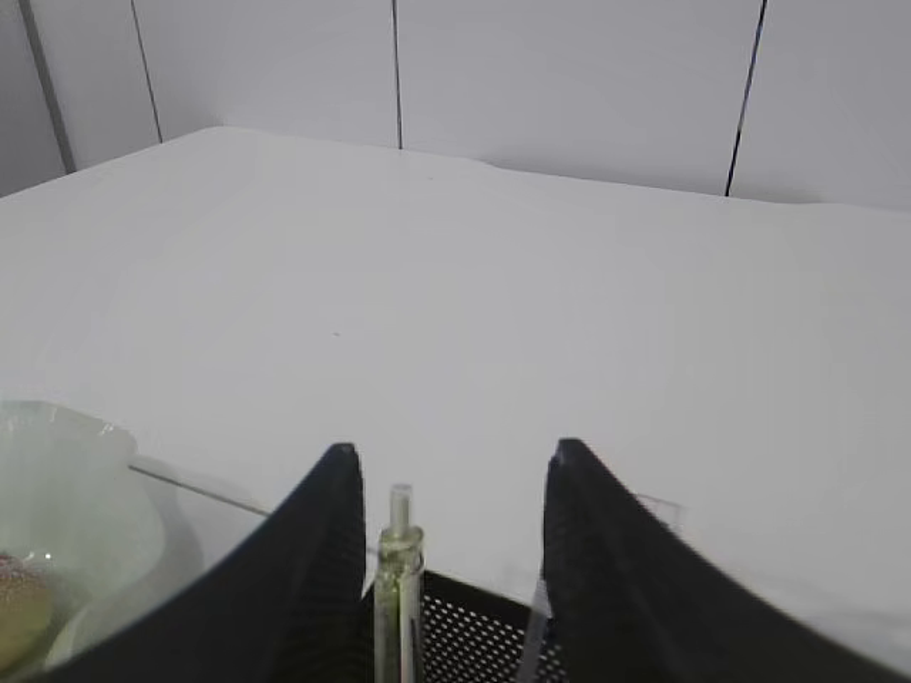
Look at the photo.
(1) What's the sideways correction so the jaws line up with the bread near 26,605?
(A) left by 0.16 m (B) right by 0.16 m
Solution: (A) left by 0.16 m
(2) Give me the depth of the bread near 26,605.
(A) 0.26 m (B) 0.18 m
Solution: (A) 0.26 m
